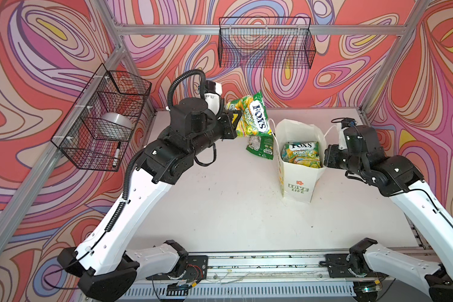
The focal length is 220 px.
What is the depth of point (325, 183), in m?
0.946
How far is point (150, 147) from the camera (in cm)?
42.6
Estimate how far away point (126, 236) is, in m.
0.395
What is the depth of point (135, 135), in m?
1.100
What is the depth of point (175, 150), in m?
0.442
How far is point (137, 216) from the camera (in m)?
0.399
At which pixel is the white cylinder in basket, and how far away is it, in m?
(112, 122), 0.702 m
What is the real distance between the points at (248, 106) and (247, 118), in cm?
3.5
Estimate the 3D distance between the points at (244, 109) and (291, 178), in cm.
32.7
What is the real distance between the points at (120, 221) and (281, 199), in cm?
64.5
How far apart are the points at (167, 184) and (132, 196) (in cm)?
6.0
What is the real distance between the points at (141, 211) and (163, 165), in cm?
9.3
